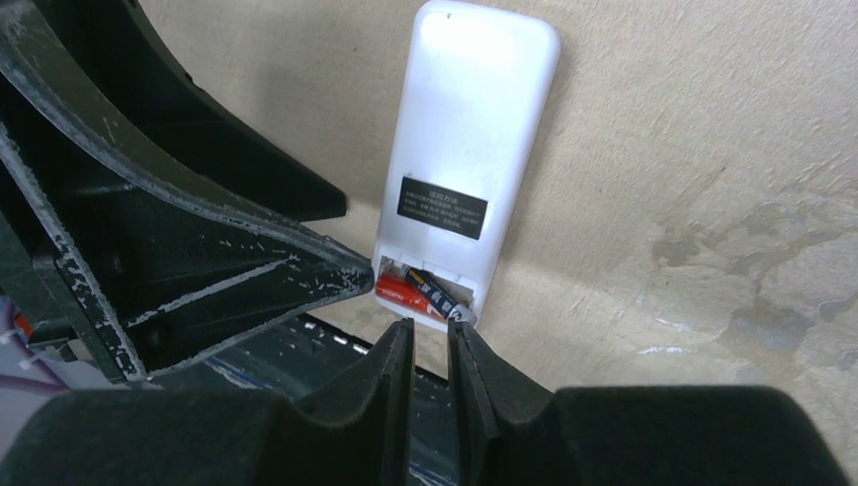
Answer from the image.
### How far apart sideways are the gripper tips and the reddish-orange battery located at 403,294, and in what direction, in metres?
Approximately 0.014 m to the left.

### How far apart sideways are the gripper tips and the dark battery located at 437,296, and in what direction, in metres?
Approximately 0.002 m to the right.

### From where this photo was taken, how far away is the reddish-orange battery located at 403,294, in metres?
0.202 m.

